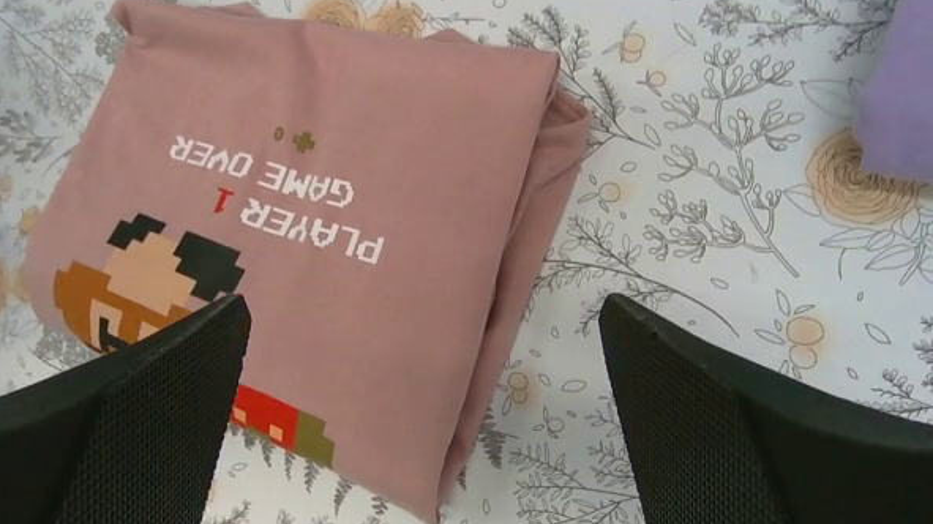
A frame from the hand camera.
1. quick one: does the lavender shirt seen at [895, 106] move right or left to get to the pink cloth seen at [367, 182]?
[1] right
[2] left
2
2. Would a 0.05 m advance of the gripper leave its fingertips short of the spot where they're even with the lavender shirt seen at [895, 106]?
[1] No
[2] Yes
2
